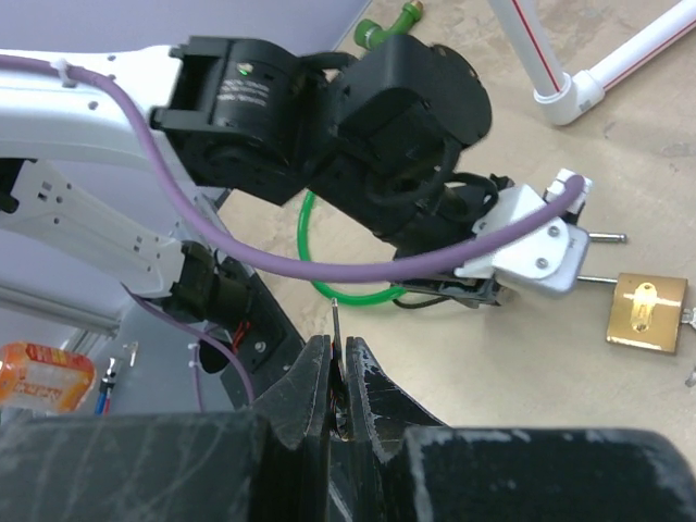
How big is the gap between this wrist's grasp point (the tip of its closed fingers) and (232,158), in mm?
141

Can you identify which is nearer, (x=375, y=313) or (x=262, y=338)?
(x=375, y=313)

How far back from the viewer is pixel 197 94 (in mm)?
251

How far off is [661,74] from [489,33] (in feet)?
0.699

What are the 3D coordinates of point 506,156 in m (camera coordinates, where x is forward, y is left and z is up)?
(0.489, -0.163, 0.108)

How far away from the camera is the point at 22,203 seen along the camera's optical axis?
1.215 feet

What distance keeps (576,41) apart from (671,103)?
0.130m

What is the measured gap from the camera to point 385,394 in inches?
3.68

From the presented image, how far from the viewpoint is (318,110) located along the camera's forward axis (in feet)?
0.866

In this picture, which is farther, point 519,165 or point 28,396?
point 28,396

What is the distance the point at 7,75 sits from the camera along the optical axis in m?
0.261

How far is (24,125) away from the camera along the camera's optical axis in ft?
0.867

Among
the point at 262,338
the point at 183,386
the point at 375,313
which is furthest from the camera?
the point at 183,386

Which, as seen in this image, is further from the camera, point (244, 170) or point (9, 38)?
point (9, 38)

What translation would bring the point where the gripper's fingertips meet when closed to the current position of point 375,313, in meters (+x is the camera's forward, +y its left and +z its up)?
(0.373, -0.033, -0.030)

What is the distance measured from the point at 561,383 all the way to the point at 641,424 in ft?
0.199

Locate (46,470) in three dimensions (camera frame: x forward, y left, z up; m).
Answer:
(0.031, 0.020, -0.014)

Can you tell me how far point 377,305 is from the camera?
523 millimetres

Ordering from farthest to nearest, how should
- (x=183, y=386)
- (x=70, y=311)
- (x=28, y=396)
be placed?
(x=70, y=311) → (x=28, y=396) → (x=183, y=386)

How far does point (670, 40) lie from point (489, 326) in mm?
294

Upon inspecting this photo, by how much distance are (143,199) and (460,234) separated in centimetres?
65.3

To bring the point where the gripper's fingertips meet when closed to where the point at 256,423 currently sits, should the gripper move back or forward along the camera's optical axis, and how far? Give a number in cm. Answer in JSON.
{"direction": "back", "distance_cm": 11.3}

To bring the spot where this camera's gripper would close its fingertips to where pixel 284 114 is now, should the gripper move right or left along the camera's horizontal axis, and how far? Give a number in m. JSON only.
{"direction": "left", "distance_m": 0.031}

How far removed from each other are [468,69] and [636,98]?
0.897 ft

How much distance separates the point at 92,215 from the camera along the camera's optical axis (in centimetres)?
43.9

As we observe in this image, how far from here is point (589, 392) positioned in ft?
1.191

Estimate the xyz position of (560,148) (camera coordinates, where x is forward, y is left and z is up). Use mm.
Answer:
(454, -205, 108)
